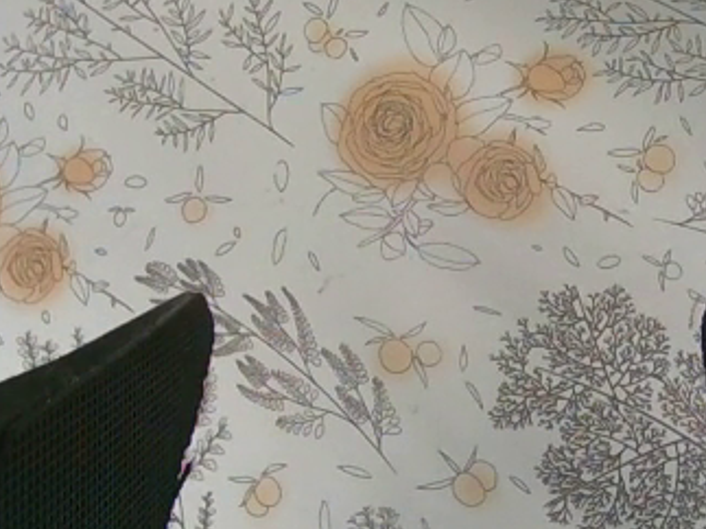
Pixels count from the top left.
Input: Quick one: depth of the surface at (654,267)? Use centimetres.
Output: 26.3 cm
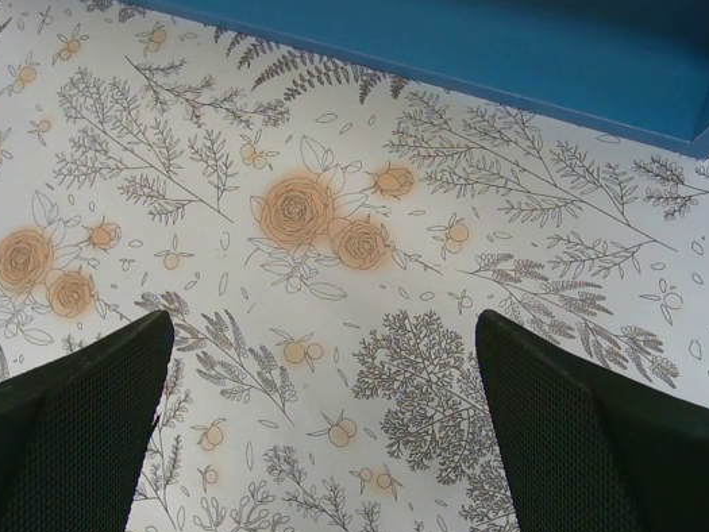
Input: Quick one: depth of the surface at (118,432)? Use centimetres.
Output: 10.9 cm
